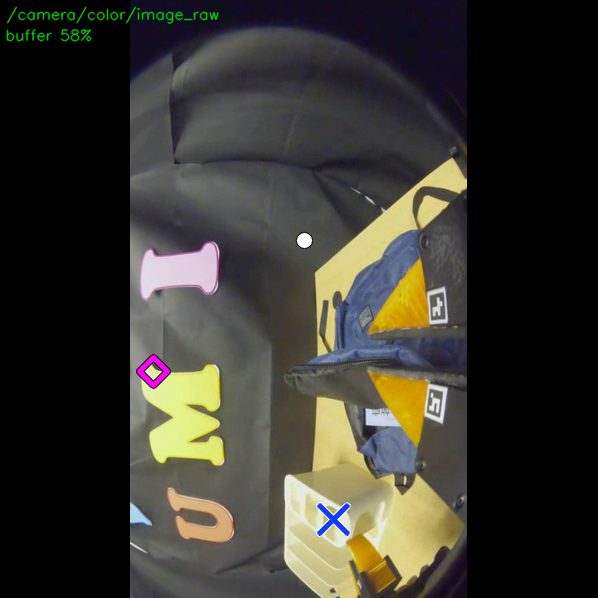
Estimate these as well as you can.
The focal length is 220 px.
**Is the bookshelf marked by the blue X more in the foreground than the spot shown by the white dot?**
yes

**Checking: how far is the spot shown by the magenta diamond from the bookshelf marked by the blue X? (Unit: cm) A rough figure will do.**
about 70 centimeters

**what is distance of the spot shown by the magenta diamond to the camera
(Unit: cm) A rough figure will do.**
about 51 centimeters

